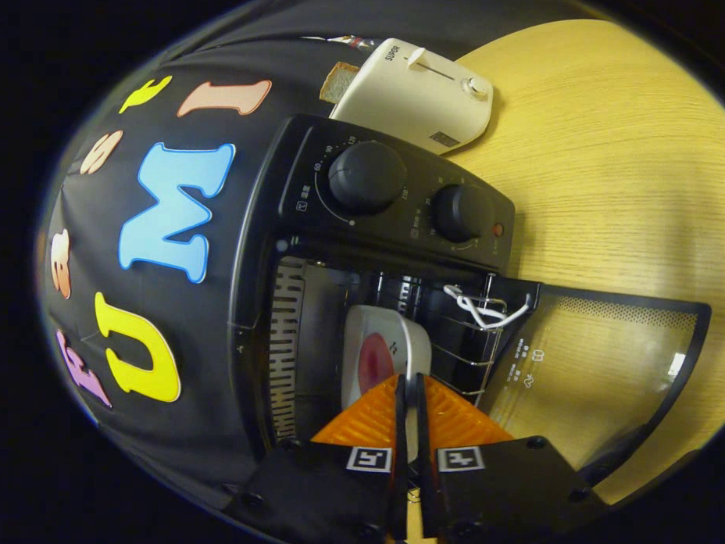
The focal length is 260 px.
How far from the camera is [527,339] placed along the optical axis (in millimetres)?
147

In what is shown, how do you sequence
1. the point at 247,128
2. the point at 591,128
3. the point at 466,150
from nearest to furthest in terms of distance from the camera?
1. the point at 591,128
2. the point at 466,150
3. the point at 247,128

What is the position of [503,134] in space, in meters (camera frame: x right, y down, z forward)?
(0.132, -0.163, 0.194)

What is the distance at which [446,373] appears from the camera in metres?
0.177

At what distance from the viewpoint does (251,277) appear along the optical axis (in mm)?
103

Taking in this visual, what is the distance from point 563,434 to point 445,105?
0.332m

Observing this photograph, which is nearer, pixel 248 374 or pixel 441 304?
pixel 248 374

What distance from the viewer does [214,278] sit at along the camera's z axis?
531 millimetres

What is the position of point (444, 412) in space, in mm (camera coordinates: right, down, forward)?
(33, 72, 93)

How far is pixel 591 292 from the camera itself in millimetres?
111

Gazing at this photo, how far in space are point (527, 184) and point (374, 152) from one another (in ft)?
0.485

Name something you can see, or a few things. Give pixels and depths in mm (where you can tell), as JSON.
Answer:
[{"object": "white plate", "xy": [384, 355]}, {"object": "pale wooden desk", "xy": [635, 184]}, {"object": "cream toaster", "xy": [419, 94], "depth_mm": 174}, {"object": "black toaster oven", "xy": [376, 247], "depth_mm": 123}]

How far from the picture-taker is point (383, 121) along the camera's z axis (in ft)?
0.708

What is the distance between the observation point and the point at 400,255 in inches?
5.11

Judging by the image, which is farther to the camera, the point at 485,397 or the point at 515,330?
the point at 485,397

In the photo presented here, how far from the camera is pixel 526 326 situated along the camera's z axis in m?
0.149

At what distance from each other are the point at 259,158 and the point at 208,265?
31.5 centimetres

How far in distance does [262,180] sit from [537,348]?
0.199 metres
